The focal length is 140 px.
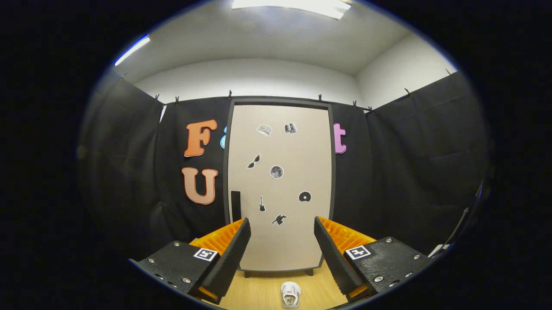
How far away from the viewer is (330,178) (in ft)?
1.539

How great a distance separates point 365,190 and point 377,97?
116.2cm

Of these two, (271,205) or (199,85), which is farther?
(199,85)

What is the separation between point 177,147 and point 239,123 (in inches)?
33.72

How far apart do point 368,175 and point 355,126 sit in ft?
1.723

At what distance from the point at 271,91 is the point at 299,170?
1182mm

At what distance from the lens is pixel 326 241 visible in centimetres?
9.8

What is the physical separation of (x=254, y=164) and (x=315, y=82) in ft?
4.985

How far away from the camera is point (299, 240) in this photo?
17.15 inches

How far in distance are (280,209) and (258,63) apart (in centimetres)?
181.5

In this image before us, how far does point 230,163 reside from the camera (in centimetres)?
45.3

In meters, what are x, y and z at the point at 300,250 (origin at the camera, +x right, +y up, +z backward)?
(0.076, -0.395, -0.431)

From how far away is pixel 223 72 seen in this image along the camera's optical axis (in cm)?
123.7

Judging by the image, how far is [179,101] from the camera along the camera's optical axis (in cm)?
103.3

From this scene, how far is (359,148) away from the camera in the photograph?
3.602 feet

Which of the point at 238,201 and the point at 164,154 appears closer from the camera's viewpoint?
the point at 238,201

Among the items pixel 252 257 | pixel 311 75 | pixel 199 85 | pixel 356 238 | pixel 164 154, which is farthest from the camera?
pixel 311 75

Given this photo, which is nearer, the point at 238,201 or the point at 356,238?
the point at 356,238

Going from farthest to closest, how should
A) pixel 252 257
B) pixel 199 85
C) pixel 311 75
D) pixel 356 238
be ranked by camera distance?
pixel 311 75 → pixel 199 85 → pixel 252 257 → pixel 356 238

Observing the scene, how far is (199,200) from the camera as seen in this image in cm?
91.0

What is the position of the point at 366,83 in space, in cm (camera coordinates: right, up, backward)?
(108.5, 112.2, -127.1)

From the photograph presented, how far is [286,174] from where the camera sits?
0.461 metres

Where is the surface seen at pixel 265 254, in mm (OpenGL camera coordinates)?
(-57, -409, -422)
